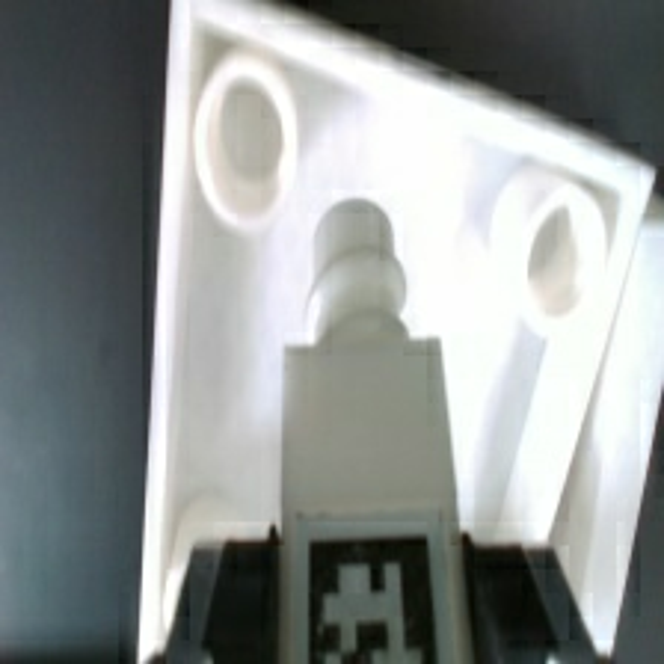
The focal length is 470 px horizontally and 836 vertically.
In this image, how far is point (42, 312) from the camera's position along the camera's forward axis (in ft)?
0.628

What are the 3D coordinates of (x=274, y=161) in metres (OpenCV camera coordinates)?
(-0.024, -0.036, 0.180)

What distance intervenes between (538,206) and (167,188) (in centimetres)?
13.6

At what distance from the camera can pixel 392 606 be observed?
7.1 cm

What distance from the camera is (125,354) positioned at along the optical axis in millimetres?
198

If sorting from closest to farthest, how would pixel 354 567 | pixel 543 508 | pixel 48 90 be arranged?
1. pixel 354 567
2. pixel 48 90
3. pixel 543 508

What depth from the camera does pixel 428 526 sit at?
0.246 ft

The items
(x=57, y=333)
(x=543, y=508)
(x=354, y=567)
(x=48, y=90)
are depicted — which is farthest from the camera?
(x=543, y=508)

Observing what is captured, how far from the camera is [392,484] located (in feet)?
0.253

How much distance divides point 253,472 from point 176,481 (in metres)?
0.034

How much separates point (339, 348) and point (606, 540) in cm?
17.8

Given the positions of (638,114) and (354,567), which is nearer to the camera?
(354,567)

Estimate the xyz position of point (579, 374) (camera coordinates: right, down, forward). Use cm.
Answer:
(10.1, 1.1, 19.6)

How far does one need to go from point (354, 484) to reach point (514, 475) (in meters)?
0.173

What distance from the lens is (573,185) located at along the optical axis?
0.172 metres

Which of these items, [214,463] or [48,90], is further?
[214,463]

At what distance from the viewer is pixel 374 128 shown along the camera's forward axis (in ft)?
0.598

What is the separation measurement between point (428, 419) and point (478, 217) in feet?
0.416

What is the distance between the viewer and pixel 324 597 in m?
0.072

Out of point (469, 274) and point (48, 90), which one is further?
point (469, 274)

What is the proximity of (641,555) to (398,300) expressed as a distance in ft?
0.749

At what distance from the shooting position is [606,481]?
0.200 m

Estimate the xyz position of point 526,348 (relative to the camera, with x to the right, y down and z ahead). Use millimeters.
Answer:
(85, 5, 211)
